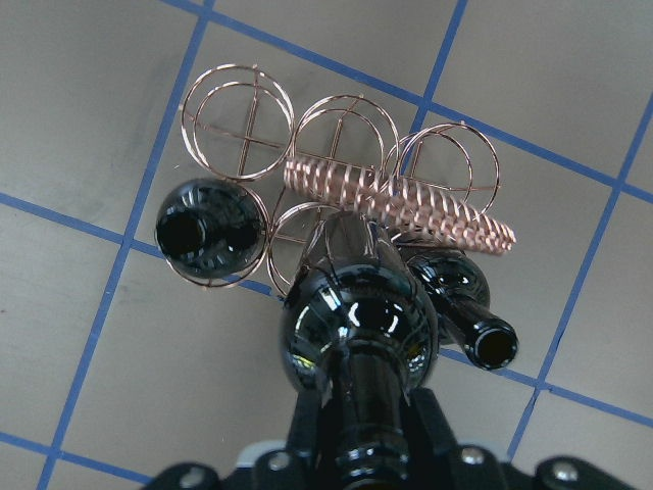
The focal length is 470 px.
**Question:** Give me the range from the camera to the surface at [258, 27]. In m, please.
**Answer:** 0.465m

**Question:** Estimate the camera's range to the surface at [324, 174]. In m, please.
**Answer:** 0.334m

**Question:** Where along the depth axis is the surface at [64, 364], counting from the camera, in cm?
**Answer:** 48.6cm

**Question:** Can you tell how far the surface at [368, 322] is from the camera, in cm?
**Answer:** 17.5cm

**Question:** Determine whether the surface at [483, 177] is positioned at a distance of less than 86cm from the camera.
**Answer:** yes

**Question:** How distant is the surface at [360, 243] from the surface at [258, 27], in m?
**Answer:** 0.326m

